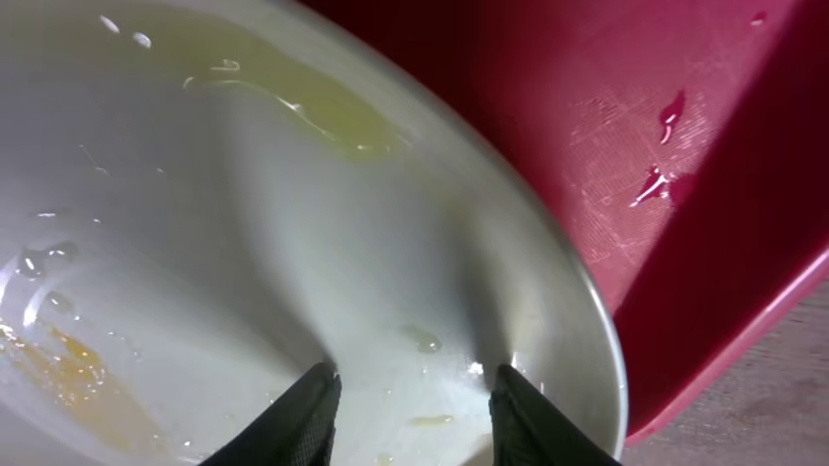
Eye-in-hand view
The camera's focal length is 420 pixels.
I need to line up with the white plate near (266, 219). How far sideways? In millimetres, please.

27 millimetres to the left

How far does the white plate near (266, 219) lie from the point of view of this shot? In millimetres, please.

78 millimetres

